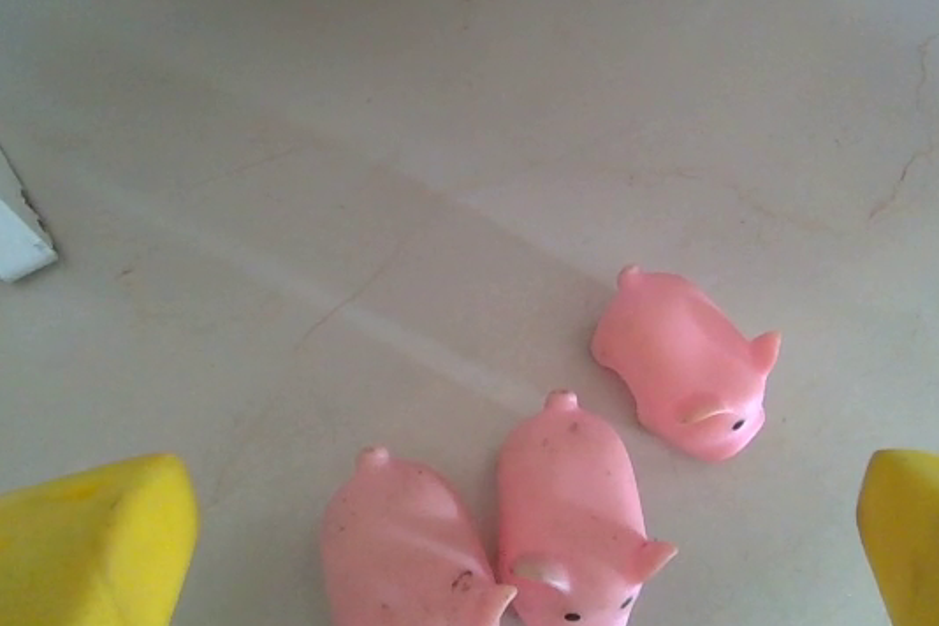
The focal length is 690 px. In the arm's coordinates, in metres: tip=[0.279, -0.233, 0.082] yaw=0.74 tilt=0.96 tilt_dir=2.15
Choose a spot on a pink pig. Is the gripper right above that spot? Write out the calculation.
Pink pig: at (577, 556)
Where the gripper would land: (474, 522)
Offset right in the image ≈ 0.019 m
Offset up in the image ≈ -0.005 m
Image right, in the arm's axes = (cos(yaw), sin(yaw)) = (cos(0.74), sin(0.74)) = (0.738, 0.674)
Image up, in the arm's axes = (-sin(yaw), cos(yaw)) = (-0.674, 0.738)
Move = offset right × image right + offset up × image up = 0.019 × (0.738, 0.674) + (-0.005) × (-0.674, 0.738) = (0.017, 0.009) m
Goal = tip + move = (0.279, -0.233) + (0.017, 0.009) = (0.296, -0.224) m
Distance to move = √(0.017² + 0.009²) = 0.019 m
Lined up (within 0.02 m)? 0.019 < 0.02, so yes
